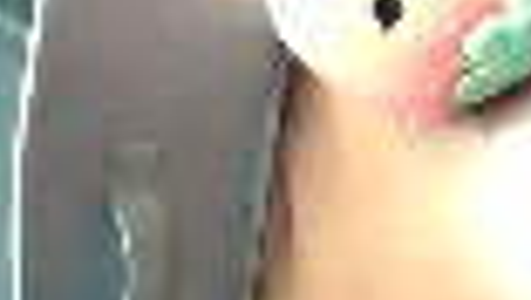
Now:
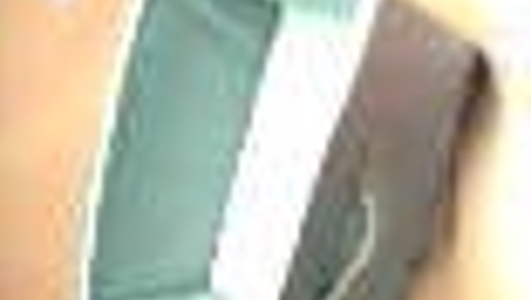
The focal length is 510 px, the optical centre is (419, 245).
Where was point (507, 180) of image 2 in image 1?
[340, 176]
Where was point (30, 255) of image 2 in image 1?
out of view
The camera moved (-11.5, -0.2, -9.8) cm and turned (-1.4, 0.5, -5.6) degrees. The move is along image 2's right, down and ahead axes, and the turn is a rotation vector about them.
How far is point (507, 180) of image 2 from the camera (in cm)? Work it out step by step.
Match in image 1: (340, 176)
Lens distortion: small
With the camera's turn undone = (340, 176) rotated by (1.4, -0.5, 5.6) degrees = (343, 156)
Shift in x = 343 - 507 = -164 px
Pixels from centre = 343 - 419 = -76 px
Depth = (focal length * move right - pixels from centre * move ahead) / shift = (510 * (-11.5) - (-76) * (-9.8)) / (-164) = (-5865 - 744.8) / (-164) = -6609.8 / (-164) = 40.3 cm
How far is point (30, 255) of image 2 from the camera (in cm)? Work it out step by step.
Match in image 1: out of view, so can't triangulate
Depth: about 85.5 cm
